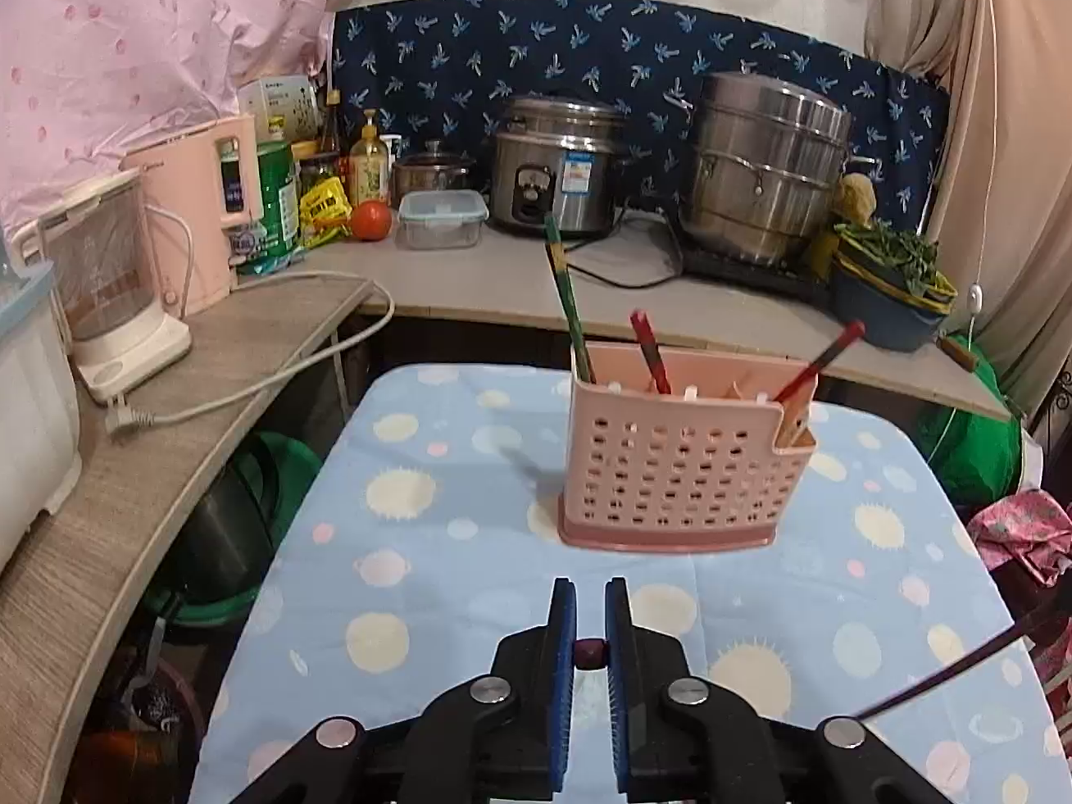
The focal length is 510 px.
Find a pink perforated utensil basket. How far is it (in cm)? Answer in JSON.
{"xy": [668, 474], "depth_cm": 34.7}
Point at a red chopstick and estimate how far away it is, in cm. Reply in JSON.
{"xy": [645, 337], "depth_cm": 26.0}
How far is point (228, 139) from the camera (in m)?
0.41
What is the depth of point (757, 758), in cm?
6.1
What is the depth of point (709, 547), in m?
0.40
